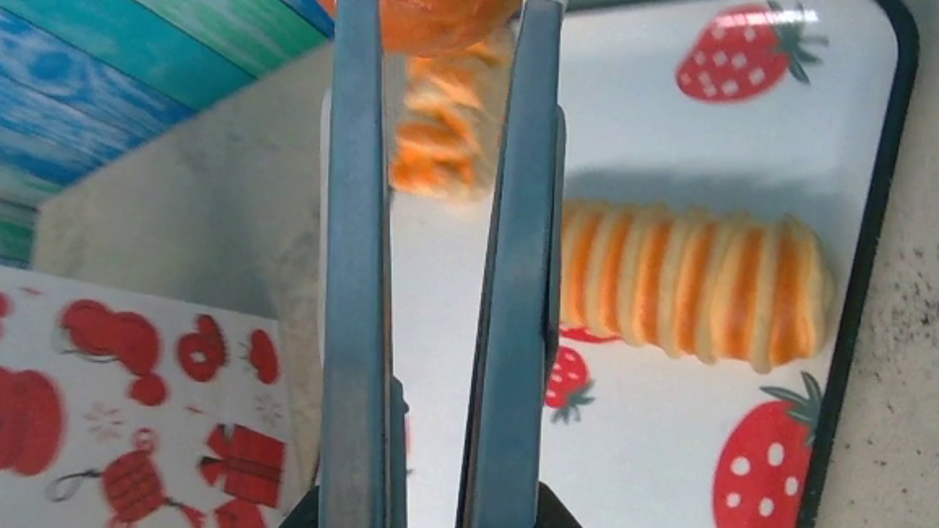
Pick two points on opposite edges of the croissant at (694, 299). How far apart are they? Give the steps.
True size ≈ 6.1 cm
Endpoints: (690, 352), (701, 210)
Apparent size = √((701 - 690)² + (352 - 210)²) = 142 px
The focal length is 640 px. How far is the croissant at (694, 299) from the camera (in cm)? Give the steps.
Depth = focal length · true size / apparent size = 640 · 6.1 / 142 = 27.5 cm
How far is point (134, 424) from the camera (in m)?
0.362
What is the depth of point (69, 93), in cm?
61.8
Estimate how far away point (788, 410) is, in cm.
26.5
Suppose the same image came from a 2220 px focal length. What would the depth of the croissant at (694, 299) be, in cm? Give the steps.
Depth = focal length · true size / apparent size = 2220 · 6.1 / 142 = 95.4 cm
